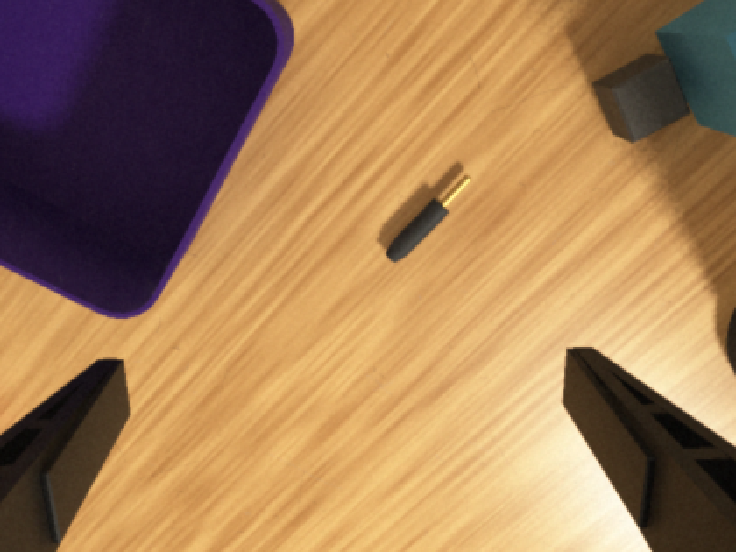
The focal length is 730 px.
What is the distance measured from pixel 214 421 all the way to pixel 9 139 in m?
0.170

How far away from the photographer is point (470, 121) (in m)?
0.333

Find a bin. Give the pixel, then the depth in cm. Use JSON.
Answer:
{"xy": [48, 113], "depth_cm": 32.0}

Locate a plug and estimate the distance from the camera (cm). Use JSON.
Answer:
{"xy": [423, 223], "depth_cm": 33.8}

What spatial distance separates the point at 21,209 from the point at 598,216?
0.263 meters

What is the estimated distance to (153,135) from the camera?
0.326 m

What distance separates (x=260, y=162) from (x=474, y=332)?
0.135 m

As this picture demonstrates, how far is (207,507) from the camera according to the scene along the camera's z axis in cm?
39.9

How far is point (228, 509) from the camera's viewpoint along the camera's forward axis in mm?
400

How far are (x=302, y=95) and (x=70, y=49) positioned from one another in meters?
0.101

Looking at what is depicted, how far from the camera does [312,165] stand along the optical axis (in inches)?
13.26

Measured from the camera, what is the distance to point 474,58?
1.063 ft

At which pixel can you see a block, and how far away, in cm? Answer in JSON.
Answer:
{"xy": [642, 97], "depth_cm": 30.7}

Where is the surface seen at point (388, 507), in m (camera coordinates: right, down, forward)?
(0.011, 0.129, 0.404)

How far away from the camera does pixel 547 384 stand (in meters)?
0.382

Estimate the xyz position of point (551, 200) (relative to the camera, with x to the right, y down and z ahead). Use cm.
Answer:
(8.6, -3.6, 34.8)

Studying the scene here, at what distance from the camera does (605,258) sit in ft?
1.179
